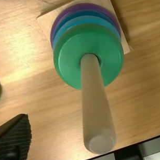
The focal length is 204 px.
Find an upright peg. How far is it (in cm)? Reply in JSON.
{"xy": [96, 106], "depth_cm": 9.8}
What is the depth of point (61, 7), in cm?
22.4
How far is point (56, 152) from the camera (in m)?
0.324
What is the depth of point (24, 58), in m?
0.260
